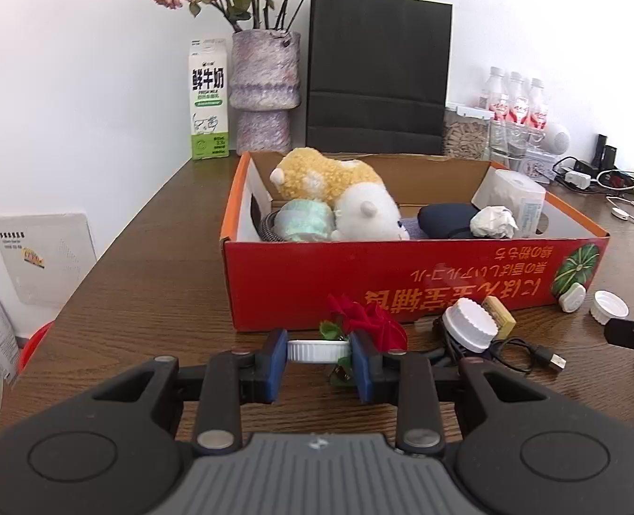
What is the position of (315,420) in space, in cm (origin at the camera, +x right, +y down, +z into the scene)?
(-0.1, 8.9, 17.8)

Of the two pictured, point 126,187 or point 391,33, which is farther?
point 126,187

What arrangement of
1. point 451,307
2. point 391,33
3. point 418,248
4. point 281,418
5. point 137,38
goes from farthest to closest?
point 137,38, point 391,33, point 451,307, point 418,248, point 281,418

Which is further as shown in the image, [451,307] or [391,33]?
[391,33]

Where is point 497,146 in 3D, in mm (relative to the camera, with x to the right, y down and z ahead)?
(351, -214, 598)

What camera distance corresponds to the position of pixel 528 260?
0.23 m

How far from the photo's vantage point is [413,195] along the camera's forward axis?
0.44 meters

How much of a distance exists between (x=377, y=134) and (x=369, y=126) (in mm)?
20

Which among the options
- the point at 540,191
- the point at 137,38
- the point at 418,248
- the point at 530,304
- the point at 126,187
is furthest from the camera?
the point at 126,187

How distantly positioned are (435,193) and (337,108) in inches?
10.13

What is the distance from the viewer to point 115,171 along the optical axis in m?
0.72

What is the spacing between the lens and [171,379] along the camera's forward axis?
0.08 meters

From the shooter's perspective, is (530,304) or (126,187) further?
(126,187)

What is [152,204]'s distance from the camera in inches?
17.04

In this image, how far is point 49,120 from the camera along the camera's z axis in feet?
2.07

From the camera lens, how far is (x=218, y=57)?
54.1 centimetres

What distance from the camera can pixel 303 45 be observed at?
1.948ft

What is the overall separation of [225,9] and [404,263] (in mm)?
534

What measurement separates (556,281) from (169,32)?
77.7 centimetres

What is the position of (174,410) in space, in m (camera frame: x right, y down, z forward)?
(-0.038, 0.041, 0.083)

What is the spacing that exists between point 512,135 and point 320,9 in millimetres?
432

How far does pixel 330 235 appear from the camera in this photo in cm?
28.4

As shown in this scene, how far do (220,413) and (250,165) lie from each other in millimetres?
333
